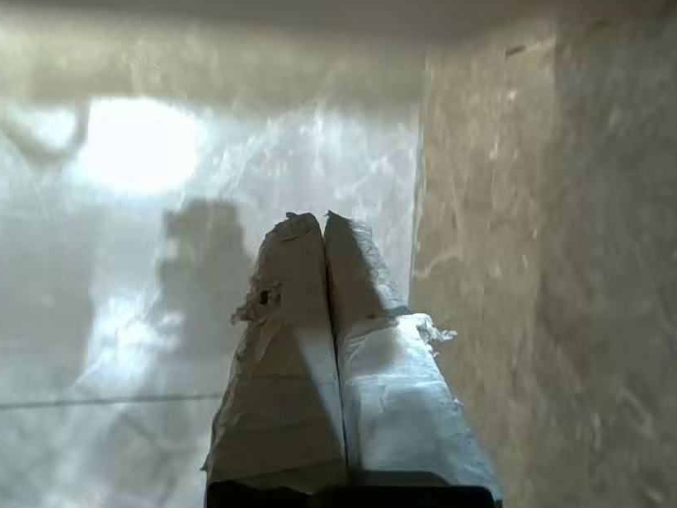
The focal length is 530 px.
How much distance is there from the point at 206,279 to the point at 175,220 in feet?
0.239

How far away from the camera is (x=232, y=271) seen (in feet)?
1.894

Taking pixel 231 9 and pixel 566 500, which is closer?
pixel 566 500

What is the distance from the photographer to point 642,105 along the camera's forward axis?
13.94 inches

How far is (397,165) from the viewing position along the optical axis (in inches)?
24.46

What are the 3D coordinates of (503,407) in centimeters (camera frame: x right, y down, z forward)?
(14.4, 13.6, 48.4)

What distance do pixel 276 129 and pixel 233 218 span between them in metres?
0.107

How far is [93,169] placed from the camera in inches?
20.31

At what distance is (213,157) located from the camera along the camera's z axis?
0.554m

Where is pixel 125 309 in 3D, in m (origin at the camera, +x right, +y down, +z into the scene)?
(-0.228, 0.060, 0.545)

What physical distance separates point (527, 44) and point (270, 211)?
289 millimetres

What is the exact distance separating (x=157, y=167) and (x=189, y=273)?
0.383 ft

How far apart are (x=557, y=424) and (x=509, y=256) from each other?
0.140 metres

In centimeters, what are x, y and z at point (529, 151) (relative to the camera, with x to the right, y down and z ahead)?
(15.3, -8.3, 45.1)

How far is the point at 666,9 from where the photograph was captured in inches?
13.34

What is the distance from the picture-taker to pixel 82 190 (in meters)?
0.515

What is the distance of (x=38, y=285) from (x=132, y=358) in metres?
0.124

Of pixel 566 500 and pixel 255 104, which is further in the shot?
pixel 255 104

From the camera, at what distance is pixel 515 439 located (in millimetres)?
471

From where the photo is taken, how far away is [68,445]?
54.3 centimetres

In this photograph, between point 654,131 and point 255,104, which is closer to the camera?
point 654,131
